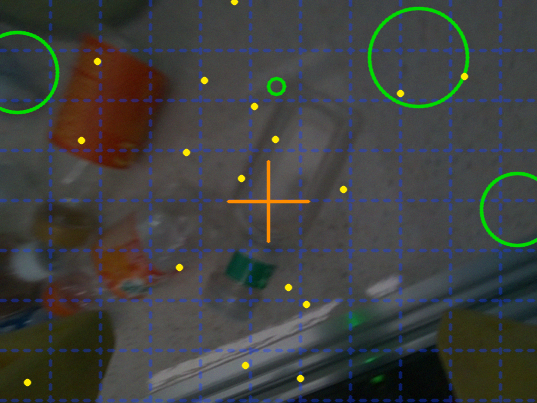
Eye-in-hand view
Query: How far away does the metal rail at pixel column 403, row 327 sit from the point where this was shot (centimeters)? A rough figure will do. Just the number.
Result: 26
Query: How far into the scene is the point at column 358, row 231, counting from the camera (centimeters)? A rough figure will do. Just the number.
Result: 26
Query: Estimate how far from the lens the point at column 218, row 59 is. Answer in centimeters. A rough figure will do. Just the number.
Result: 26
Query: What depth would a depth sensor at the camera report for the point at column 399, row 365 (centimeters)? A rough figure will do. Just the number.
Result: 26
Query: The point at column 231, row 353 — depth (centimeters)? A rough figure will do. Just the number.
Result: 27
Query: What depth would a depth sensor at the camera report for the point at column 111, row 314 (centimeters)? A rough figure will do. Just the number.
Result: 28
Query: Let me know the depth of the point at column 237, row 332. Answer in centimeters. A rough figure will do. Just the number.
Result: 27
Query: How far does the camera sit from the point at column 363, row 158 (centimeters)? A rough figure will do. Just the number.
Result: 25
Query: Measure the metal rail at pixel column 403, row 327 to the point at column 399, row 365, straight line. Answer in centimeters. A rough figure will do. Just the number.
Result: 3
